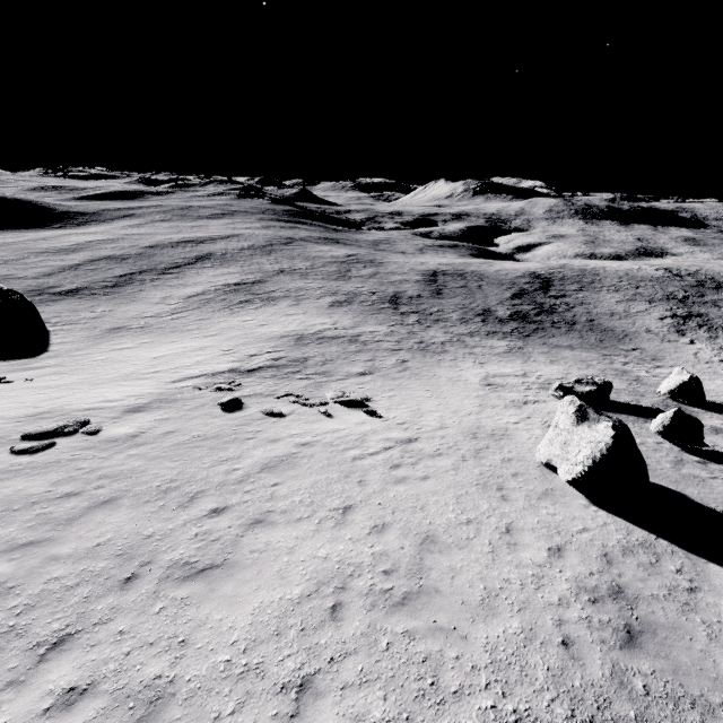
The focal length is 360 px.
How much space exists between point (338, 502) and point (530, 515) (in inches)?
202

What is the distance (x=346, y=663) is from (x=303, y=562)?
2.23 m

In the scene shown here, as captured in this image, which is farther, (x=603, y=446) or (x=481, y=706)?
(x=603, y=446)

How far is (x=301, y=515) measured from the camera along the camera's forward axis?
9180mm

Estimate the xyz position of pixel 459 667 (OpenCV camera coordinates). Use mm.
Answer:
(1590, 4973, 5883)

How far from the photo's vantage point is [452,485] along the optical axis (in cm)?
1080

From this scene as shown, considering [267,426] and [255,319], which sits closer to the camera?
[267,426]

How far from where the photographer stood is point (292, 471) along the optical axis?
1120 cm

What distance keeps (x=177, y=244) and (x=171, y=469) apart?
80987 mm

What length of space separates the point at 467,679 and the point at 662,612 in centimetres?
446

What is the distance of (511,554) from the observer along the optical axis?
27.1ft

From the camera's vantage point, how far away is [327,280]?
2181 inches

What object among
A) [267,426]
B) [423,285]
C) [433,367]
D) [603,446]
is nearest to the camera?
[603,446]

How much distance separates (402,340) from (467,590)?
26.2 m

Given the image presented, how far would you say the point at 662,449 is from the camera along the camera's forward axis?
1463 centimetres

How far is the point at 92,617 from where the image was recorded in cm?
636

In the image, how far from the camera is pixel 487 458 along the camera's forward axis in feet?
41.2

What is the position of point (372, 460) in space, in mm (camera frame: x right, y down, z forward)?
(358, 3294, 12047)

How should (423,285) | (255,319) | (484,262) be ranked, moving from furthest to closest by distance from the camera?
1. (484,262)
2. (423,285)
3. (255,319)

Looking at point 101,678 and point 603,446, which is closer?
point 101,678

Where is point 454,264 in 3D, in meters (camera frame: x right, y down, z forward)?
(18.40, -19.07, 71.38)

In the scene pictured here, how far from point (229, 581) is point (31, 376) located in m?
24.0

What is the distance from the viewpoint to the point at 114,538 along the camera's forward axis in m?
8.16
